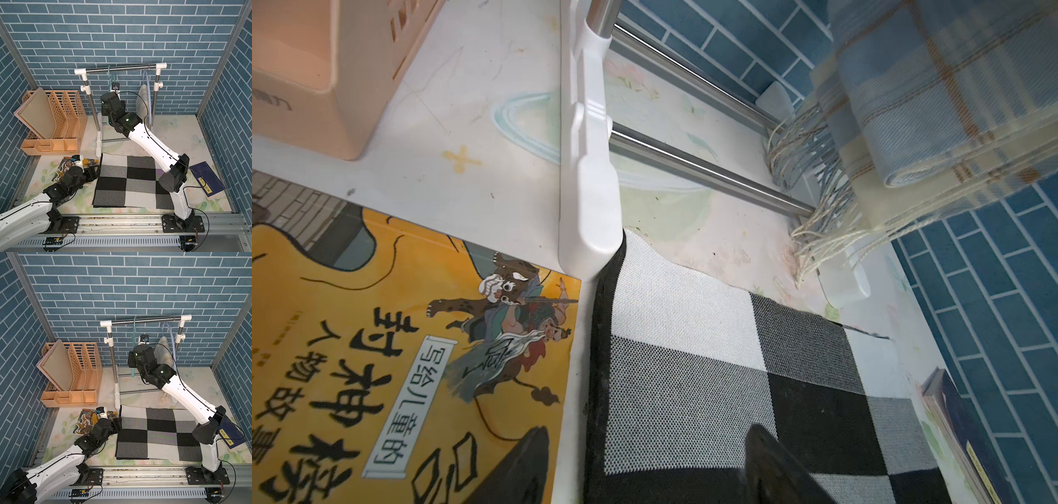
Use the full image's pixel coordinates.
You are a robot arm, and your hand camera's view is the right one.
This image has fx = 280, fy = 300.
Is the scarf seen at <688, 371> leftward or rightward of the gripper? Right.
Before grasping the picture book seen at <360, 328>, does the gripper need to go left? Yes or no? Yes.
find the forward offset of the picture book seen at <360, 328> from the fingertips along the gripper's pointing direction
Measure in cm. 4 centimeters.
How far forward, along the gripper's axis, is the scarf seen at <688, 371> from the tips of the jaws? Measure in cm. 10 centimeters.
